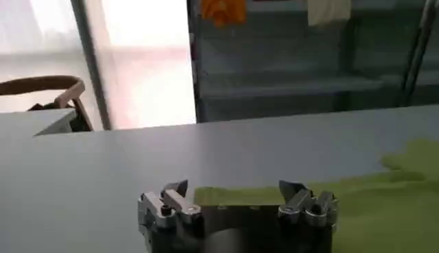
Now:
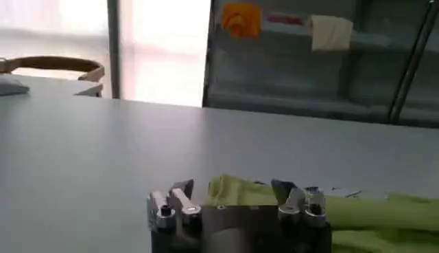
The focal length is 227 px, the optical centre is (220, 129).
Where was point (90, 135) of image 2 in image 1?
[42, 208]
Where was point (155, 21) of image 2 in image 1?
[129, 21]
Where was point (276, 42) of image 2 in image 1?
[266, 24]
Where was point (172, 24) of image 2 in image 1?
[148, 21]
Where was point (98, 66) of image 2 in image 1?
[76, 81]
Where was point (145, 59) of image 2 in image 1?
[127, 65]
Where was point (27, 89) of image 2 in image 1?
out of view
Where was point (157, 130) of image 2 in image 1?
[137, 178]
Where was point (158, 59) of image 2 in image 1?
[140, 62]
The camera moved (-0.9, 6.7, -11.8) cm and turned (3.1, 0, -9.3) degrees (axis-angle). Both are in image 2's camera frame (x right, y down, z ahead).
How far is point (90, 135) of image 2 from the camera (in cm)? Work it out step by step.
Same point in image 1: (42, 208)
Lens distortion: small
Without the rotation = (42, 208) rotated by (-3.1, 0, 9.3) degrees = (27, 191)
Parallax in x = 27 - 90 = -63 px
Pixels from centre = 27 - 220 = -193 px
Depth = (focal length * move right - pixels from centre * move ahead) / parallax = (227 * (-0.9) - (-193) * (-11.8)) / (-63) = (-204.3 - 2277.4) / (-63) = -2481.7 / (-63) = 39.4 cm
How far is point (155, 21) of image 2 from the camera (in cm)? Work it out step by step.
Same point in image 1: (129, 21)
Lens distortion: small
Without the rotation = (129, 21) rotated by (-3.1, 0, 9.3) degrees = (148, 23)
Parallax in x = 148 - 155 = -7 px, too small to triangulate
Estimated depth ≈ 160.1 cm
